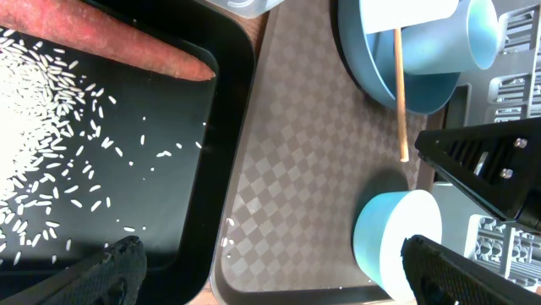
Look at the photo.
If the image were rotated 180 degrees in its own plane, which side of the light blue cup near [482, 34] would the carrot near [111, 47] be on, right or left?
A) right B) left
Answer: A
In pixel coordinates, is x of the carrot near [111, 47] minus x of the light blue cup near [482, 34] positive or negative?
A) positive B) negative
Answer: B
